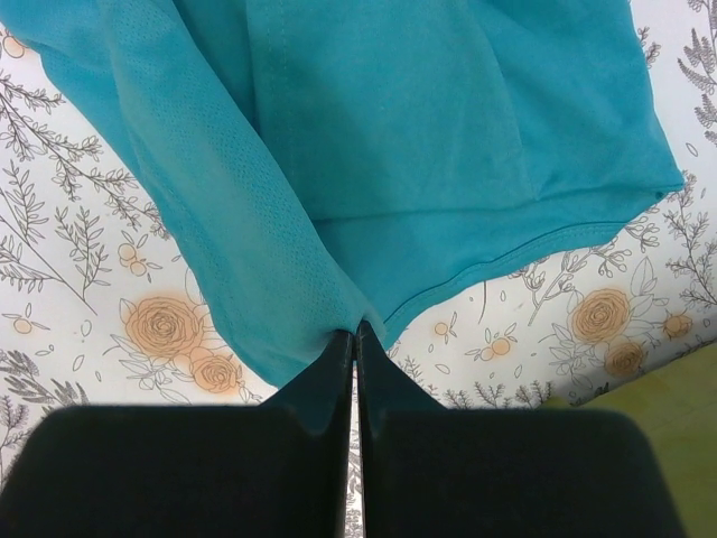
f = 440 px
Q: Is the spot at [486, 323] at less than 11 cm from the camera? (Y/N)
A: N.
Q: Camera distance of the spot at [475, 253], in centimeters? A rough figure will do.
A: 25 cm.
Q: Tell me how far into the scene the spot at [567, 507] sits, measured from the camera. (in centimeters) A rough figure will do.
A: 3 cm.
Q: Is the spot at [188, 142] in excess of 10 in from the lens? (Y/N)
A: N.
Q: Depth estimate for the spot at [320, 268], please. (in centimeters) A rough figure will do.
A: 15 cm.
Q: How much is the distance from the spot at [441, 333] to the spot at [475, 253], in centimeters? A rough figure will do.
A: 6 cm.
